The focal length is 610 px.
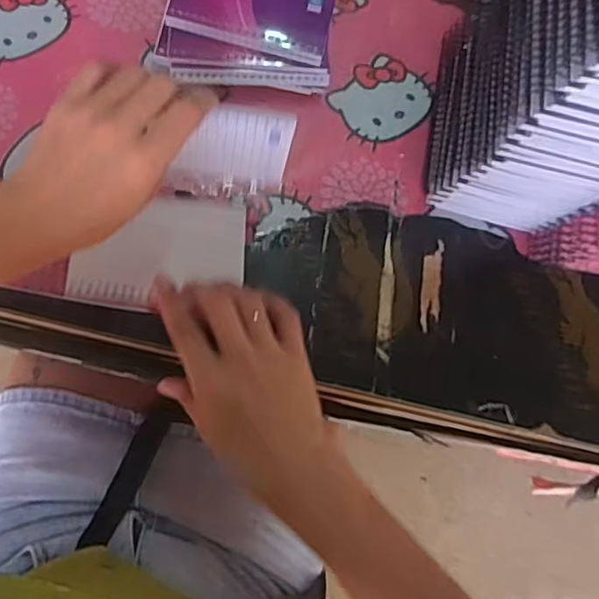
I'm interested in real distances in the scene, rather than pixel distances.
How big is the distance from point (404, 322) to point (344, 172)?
0.124 m

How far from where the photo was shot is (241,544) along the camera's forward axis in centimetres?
57.4

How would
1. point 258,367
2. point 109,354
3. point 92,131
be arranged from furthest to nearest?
point 109,354
point 258,367
point 92,131

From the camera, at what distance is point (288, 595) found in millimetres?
583

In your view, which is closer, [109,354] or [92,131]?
[92,131]

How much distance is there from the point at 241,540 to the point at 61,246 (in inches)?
13.60

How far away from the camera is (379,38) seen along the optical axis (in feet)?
1.740

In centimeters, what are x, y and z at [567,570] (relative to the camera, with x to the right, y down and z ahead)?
(50.1, 50.4, 144.2)

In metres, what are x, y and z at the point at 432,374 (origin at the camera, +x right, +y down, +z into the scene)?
(0.090, 0.048, 0.482)

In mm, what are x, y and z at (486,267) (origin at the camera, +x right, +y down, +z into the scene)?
(138, -31, 506)

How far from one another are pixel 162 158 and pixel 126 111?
1.33 inches

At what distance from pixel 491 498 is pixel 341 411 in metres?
0.997

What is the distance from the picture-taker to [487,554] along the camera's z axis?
54.86 inches

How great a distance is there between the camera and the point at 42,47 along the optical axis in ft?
1.508

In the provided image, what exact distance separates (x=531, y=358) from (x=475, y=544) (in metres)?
0.989

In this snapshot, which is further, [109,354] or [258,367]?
[109,354]

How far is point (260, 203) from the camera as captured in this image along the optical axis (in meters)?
0.475

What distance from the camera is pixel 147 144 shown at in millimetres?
320

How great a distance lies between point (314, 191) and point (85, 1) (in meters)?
0.263

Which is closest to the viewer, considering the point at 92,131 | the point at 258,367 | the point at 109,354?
the point at 92,131

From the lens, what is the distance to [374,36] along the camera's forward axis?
53.0 cm

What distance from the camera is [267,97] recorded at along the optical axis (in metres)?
0.492
